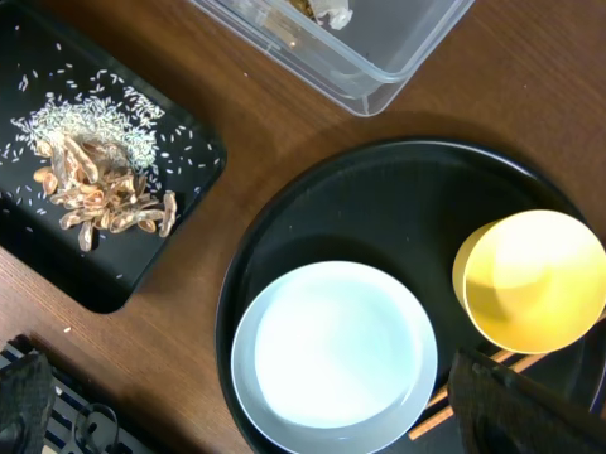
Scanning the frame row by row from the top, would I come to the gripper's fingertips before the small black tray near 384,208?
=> No
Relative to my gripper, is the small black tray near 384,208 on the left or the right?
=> Right
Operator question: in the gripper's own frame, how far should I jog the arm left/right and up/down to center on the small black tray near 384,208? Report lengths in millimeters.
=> 119 mm to the right, then 79 mm down
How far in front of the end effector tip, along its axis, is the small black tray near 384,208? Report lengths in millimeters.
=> About 280 mm
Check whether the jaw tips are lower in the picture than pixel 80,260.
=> Yes
